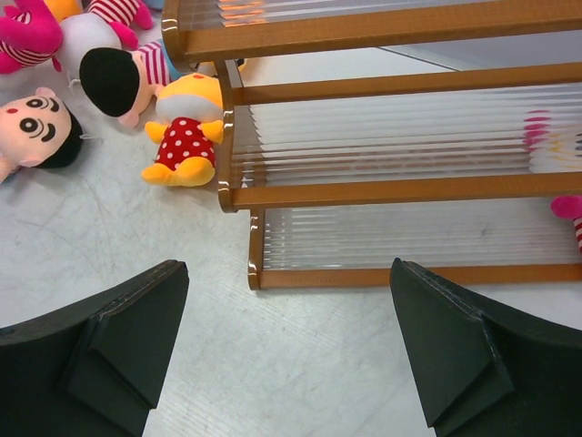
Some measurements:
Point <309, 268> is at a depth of 45.0 centimeters.
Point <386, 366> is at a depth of 39.7 centimeters.
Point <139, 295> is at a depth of 10.6 centimeters.
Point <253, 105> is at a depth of 37.9 centimeters.
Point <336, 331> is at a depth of 41.9 centimeters.
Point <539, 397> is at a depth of 6.1 centimeters.
